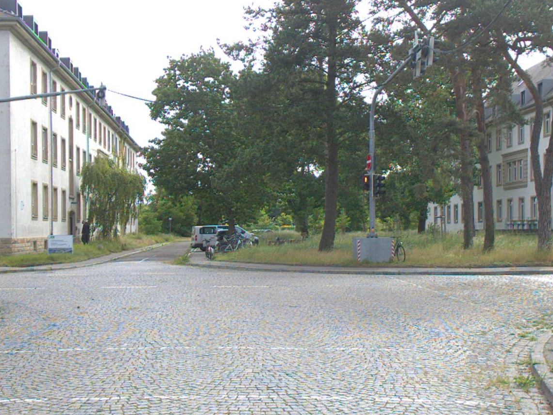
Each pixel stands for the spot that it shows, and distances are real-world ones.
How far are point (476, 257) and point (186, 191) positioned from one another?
23.4m

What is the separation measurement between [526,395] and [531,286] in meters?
14.0

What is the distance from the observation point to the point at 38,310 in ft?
49.6

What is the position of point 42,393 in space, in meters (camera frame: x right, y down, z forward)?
(-2.20, 1.67, 7.28)

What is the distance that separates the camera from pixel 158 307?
15.1 metres

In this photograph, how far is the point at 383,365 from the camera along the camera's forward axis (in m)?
8.82

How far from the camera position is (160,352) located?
9661 millimetres

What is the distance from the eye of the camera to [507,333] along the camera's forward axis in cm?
1185

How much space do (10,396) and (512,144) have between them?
7548 centimetres

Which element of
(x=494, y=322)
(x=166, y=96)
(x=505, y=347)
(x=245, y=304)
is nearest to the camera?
(x=505, y=347)

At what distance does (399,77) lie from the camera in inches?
1200

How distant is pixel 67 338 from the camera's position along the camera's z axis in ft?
35.8

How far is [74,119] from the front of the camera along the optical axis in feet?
196

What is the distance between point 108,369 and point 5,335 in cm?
379

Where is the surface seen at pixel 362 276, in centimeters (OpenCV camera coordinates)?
(269, 205, 2468)

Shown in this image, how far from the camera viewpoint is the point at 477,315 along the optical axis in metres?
14.1

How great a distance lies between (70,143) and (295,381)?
53.9 metres

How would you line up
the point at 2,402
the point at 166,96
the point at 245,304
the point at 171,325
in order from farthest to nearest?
the point at 166,96 > the point at 245,304 > the point at 171,325 > the point at 2,402

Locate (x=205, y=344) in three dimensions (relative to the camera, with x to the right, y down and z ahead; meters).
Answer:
(-0.93, 1.71, 10.23)

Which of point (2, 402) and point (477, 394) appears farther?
point (477, 394)

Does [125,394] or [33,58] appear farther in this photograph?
[33,58]

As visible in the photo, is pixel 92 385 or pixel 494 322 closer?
pixel 92 385

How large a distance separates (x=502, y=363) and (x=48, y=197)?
44.5 meters
